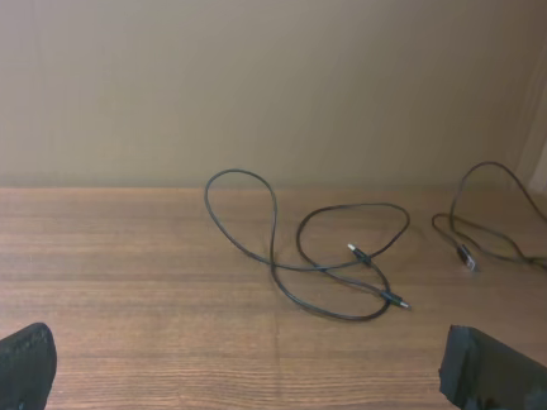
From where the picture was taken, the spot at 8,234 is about 0.472 meters away.
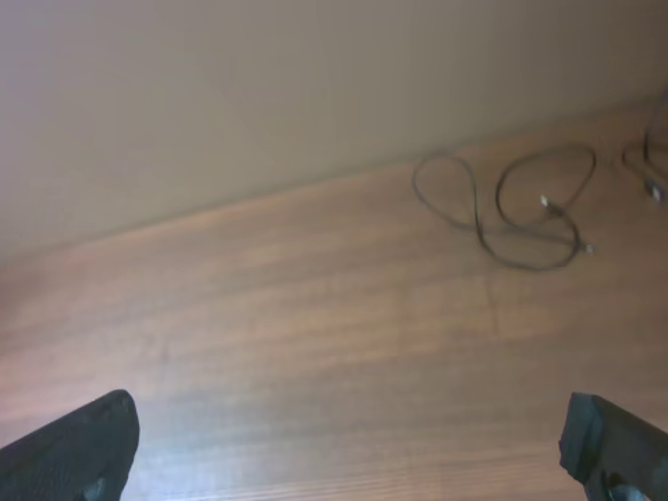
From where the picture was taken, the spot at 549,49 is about 0.654 meters away.
